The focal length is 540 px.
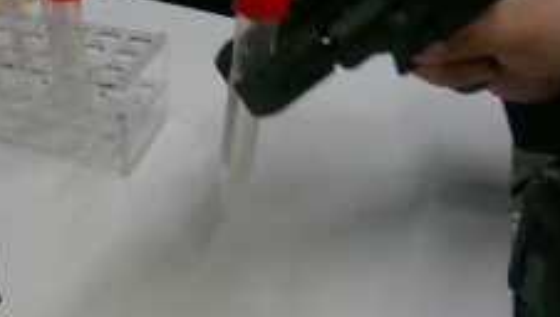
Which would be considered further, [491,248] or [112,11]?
[112,11]

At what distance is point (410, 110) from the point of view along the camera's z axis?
1.579ft

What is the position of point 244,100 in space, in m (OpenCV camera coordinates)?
(-0.016, -0.025, 0.231)

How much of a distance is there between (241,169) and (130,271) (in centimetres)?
9.5

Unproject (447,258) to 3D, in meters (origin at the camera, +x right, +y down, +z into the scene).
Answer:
(0.099, 0.061, 0.342)

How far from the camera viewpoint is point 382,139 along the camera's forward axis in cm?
44.1

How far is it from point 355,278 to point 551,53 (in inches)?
5.97

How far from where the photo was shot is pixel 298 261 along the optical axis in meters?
0.323

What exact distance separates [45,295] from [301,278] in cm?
14.2

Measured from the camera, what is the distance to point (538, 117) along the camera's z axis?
31.6cm

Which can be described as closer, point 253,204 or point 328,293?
point 328,293

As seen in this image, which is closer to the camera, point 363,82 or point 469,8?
point 469,8

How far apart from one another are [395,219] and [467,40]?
5.88 inches

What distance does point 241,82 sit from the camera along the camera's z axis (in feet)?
0.742

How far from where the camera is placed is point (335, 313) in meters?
0.296

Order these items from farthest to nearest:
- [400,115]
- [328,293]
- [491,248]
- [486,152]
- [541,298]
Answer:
1. [400,115]
2. [486,152]
3. [491,248]
4. [328,293]
5. [541,298]

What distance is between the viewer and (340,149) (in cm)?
42.1

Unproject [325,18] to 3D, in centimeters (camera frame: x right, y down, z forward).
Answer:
(2.1, -6.6, 26.0)

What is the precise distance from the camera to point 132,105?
35.0cm

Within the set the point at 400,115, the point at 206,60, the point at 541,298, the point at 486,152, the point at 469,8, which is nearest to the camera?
the point at 541,298

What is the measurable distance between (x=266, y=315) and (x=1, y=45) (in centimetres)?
25.2

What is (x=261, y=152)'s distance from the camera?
1.332 feet

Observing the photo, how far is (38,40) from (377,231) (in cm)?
26.5
